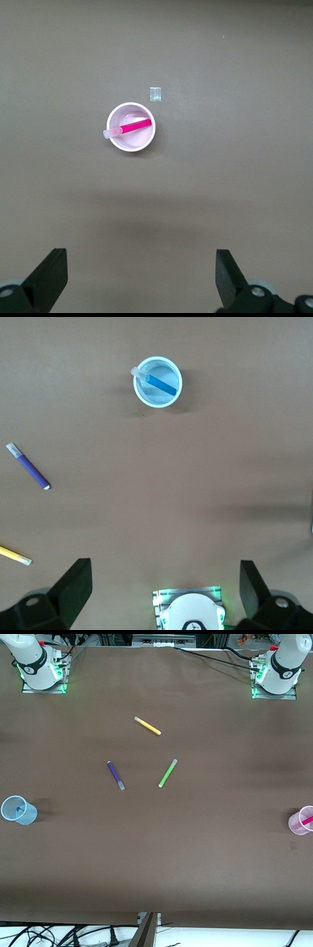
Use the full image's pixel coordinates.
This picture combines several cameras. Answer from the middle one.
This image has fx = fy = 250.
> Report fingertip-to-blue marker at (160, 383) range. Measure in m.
0.416 m
